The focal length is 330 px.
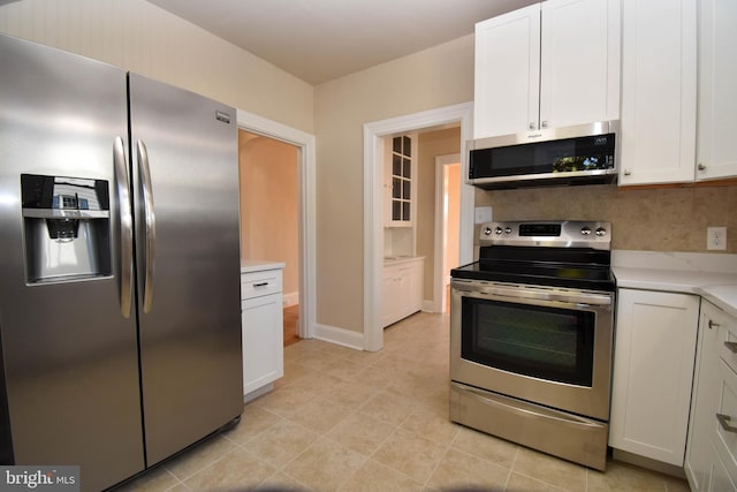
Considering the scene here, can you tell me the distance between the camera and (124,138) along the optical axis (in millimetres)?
1346

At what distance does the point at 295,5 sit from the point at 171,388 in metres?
2.39

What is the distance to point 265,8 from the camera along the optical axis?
219 cm

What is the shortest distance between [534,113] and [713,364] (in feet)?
4.65

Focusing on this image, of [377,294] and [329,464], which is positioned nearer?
[329,464]

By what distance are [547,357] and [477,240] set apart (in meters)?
1.00

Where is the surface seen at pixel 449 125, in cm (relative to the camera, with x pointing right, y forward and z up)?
(68, 271, 101)

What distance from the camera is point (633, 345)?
59.0 inches

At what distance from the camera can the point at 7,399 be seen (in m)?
1.10

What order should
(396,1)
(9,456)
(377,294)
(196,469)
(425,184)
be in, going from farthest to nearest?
(425,184) → (377,294) → (396,1) → (196,469) → (9,456)

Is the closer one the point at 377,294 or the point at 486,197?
the point at 486,197

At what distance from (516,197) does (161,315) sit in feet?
7.30

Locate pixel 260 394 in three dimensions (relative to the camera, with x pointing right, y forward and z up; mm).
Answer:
(-752, 2279, -1038)

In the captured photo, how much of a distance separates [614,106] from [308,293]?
113 inches

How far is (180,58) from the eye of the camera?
7.54 feet

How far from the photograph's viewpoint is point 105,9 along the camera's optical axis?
6.35 feet

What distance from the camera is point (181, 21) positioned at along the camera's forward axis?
2.28m

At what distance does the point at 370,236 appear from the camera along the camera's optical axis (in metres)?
3.08

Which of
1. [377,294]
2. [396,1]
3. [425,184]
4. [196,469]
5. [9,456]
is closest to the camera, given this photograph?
[9,456]

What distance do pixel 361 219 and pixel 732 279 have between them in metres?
2.45

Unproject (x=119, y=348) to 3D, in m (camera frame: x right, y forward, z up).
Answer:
(-1.03, 1.35, -0.42)

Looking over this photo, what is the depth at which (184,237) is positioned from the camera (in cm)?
155

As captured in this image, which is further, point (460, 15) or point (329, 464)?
point (460, 15)
